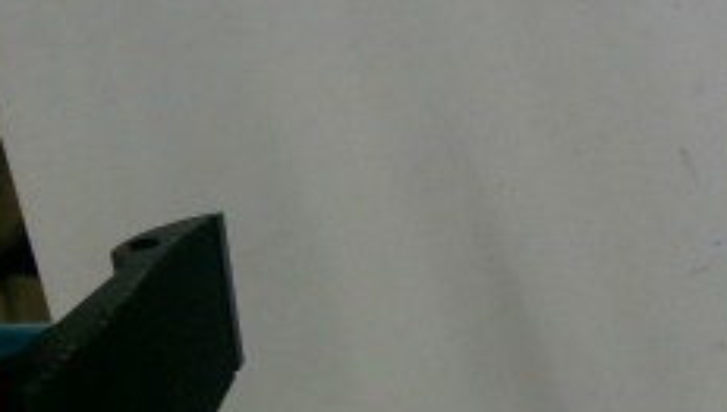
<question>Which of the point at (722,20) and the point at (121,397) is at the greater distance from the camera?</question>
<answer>The point at (722,20)</answer>
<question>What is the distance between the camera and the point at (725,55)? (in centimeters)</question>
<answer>24.8 cm</answer>
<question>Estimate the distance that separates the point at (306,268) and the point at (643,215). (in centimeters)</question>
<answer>12.5 cm</answer>
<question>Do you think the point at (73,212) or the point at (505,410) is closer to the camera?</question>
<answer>The point at (505,410)</answer>
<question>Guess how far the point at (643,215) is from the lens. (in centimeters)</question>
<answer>24.0 cm</answer>
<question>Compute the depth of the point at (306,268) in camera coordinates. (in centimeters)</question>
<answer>25.7 cm</answer>
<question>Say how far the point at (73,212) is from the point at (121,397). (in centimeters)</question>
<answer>21.8 cm</answer>
